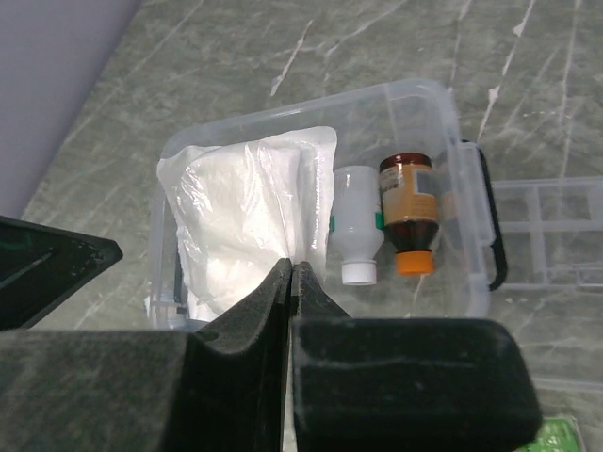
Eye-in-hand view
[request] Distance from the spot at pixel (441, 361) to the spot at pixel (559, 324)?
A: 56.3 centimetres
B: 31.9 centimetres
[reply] B
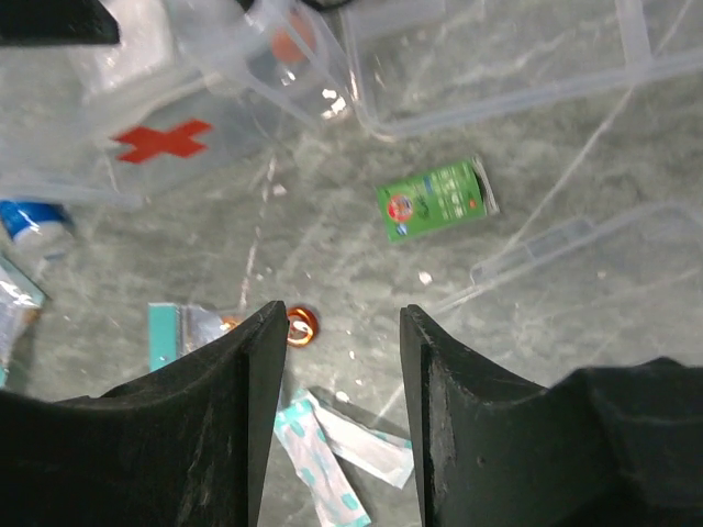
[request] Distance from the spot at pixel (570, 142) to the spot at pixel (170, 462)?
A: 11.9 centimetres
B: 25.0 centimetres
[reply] B
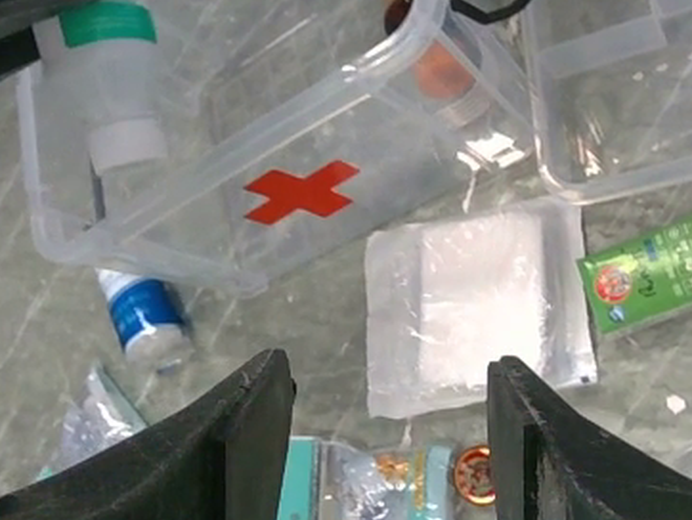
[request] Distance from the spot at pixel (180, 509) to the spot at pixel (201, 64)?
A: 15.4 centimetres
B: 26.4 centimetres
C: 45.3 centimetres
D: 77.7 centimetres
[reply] C
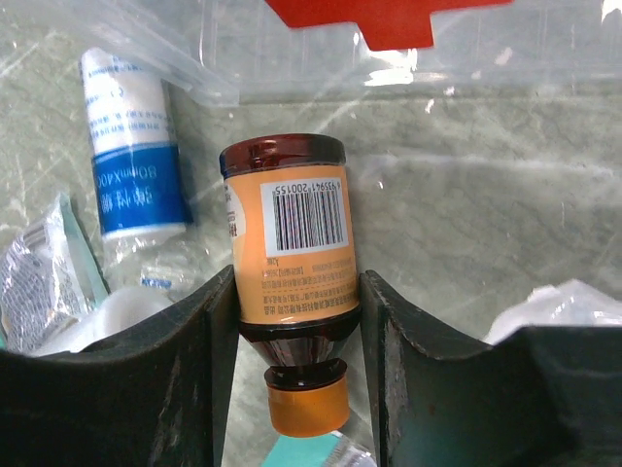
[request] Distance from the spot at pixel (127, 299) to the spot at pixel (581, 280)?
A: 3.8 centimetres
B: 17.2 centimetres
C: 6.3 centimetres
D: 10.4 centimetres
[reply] B
